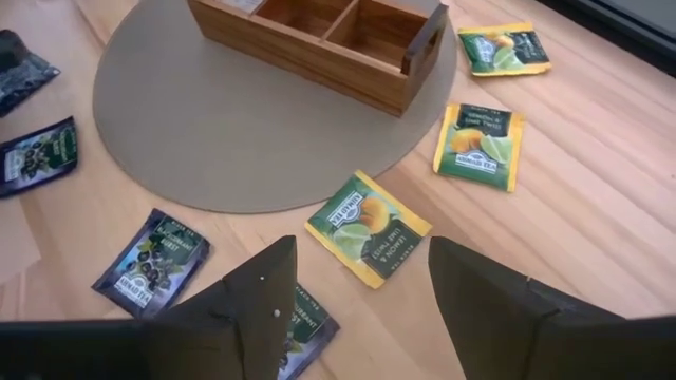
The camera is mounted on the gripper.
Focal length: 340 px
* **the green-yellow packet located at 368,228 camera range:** 0.27 meters
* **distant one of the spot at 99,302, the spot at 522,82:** the spot at 522,82
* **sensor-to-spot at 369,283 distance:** 0.25 meters
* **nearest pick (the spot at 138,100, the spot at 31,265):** the spot at 31,265
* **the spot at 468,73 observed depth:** 0.33 meters
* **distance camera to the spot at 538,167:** 0.28 meters
